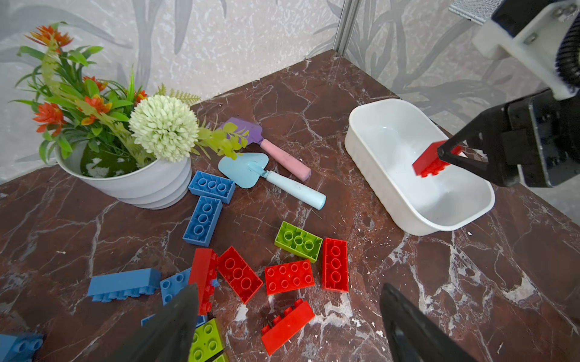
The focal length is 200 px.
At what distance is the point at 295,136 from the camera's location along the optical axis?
1.385ft

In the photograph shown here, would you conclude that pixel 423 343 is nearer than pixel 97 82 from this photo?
Yes

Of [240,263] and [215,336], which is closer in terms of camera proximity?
[215,336]

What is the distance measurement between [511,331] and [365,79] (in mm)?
536

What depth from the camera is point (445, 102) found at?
50.8 cm

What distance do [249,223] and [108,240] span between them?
197mm

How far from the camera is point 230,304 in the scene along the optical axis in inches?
10.54

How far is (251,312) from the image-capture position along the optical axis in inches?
10.47

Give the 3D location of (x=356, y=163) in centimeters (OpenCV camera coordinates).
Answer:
(12.9, -2.9, 38.8)

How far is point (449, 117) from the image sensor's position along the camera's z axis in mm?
516

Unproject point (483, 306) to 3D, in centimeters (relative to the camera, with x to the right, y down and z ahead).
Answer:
(28.3, 17.2, 29.6)

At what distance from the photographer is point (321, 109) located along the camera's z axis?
1.553 ft

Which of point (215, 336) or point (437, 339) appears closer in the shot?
point (437, 339)

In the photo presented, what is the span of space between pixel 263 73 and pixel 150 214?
0.412m

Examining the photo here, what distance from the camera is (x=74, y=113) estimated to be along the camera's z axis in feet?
0.645

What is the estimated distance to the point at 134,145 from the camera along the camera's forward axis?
0.216 metres

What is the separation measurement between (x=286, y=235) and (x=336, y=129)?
0.824 ft
